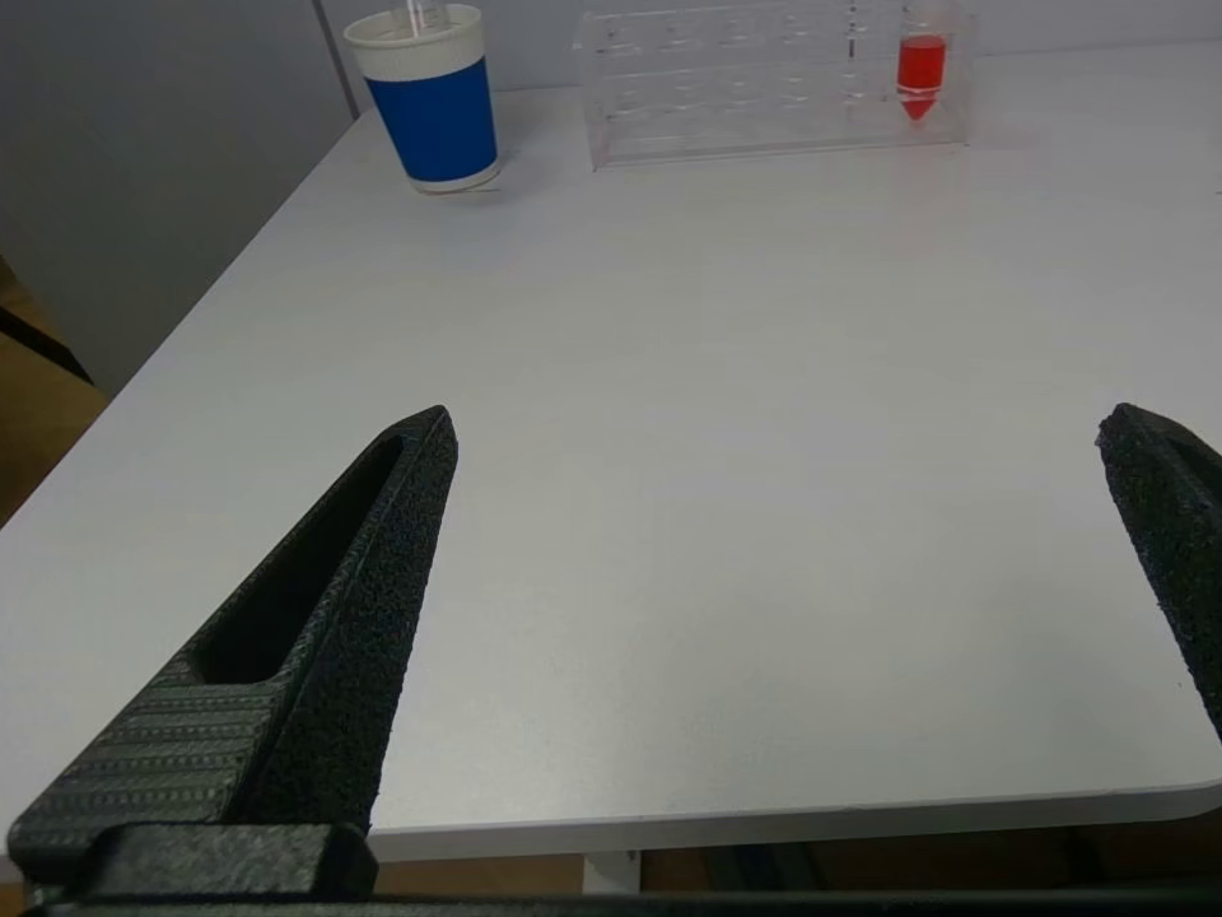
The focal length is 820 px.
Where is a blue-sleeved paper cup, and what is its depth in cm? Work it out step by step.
Position in the image: (423, 68)
Endpoints: (377, 107), (489, 93)
Span in the image = sqrt((489 - 377)^2 + (107 - 93)^2) = 113 px
Real span: about 6.6 cm
Distance from the camera = focal length * real span / span in the image = 820 * 6.6 / 113 = 47.9 cm
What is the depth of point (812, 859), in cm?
23.3
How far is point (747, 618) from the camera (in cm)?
25.8
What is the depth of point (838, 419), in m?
0.327
